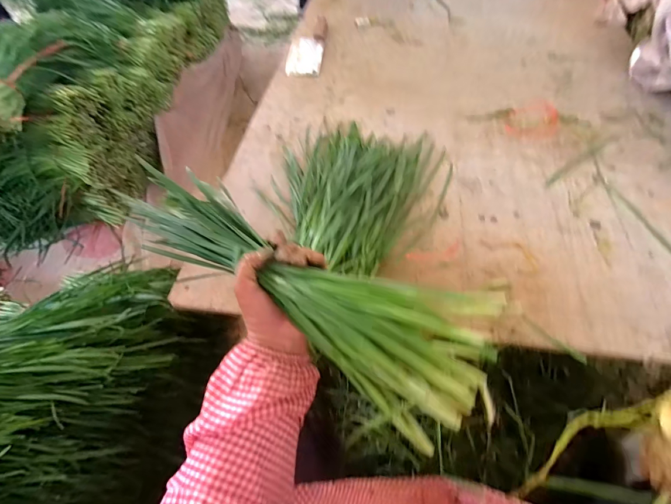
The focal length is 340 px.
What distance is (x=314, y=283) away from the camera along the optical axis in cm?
31.1

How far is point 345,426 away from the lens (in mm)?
676

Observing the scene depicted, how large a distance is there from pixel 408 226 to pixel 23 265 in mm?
1178

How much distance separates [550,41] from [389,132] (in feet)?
1.814

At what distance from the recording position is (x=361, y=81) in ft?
2.798

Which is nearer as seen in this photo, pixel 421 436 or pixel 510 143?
pixel 421 436

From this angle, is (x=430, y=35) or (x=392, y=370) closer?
(x=392, y=370)

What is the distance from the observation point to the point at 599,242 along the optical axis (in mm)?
544

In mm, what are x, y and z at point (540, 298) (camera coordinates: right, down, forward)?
(296, 67, 500)

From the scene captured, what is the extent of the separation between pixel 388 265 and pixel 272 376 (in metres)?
0.282

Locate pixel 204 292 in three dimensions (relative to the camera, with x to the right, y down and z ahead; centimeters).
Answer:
(-20.6, 6.3, 54.0)

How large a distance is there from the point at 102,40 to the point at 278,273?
3.896ft

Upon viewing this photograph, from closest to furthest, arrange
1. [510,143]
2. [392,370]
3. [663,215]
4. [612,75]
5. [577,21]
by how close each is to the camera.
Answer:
[392,370]
[663,215]
[510,143]
[612,75]
[577,21]

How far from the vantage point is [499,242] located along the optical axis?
558 mm

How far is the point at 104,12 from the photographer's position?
1.161m

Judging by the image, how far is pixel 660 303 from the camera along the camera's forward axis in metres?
0.480

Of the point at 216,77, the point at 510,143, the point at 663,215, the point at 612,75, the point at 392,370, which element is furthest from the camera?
the point at 216,77

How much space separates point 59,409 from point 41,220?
85.0 cm

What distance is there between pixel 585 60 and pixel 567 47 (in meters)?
0.075

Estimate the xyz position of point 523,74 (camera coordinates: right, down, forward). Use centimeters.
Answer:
(44.7, -42.4, 82.2)

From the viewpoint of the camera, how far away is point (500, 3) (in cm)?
106.0

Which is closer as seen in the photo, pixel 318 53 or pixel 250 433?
pixel 250 433

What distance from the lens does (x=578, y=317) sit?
18.94 inches
